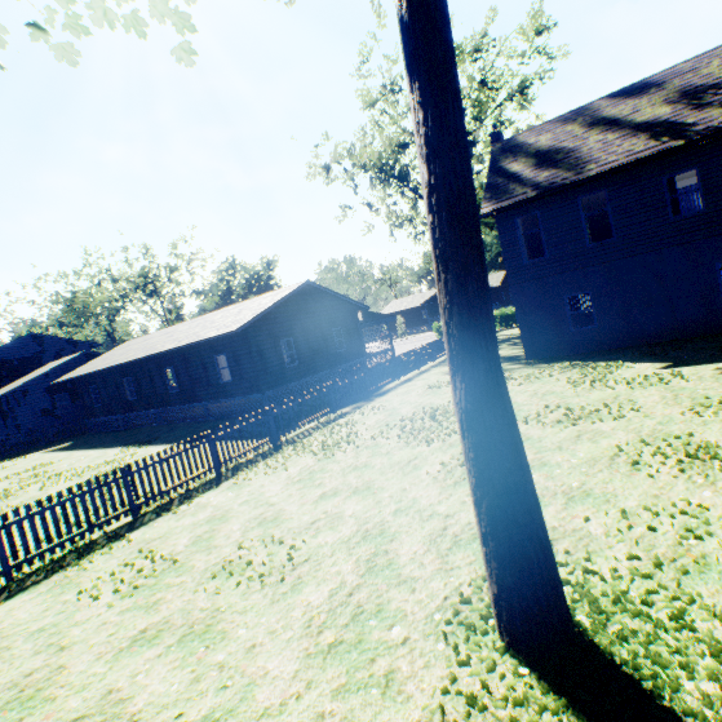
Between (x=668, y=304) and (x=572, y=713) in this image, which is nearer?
(x=572, y=713)

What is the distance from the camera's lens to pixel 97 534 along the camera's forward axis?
9.62 meters

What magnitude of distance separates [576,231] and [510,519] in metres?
16.7

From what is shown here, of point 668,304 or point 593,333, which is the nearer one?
point 668,304

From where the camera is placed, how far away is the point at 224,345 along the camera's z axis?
875 inches

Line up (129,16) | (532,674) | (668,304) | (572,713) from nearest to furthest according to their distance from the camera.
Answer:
(572,713)
(532,674)
(129,16)
(668,304)

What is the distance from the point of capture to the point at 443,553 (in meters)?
5.73

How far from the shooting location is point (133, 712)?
4271 mm

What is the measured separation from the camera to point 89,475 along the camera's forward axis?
1630 cm

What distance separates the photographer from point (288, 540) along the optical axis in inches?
281

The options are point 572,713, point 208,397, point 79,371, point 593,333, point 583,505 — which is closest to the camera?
point 572,713

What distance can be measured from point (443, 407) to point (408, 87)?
11.1 m

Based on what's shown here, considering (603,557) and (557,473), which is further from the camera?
(557,473)

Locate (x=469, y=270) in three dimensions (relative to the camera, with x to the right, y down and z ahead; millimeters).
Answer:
(934, -785, 3557)

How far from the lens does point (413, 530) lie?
6521 mm

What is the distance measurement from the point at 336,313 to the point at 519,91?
65.3ft

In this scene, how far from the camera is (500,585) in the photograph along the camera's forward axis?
3.90 metres

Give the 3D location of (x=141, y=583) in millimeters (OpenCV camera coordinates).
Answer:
(-3606, 3631, 6858)

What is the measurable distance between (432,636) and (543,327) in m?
16.4

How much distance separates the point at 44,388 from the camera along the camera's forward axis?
33.2 meters

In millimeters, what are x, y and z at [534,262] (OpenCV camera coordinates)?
(7558, -4318, 18049)

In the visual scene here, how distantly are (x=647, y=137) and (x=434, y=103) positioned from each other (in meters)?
17.4

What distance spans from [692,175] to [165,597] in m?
29.5
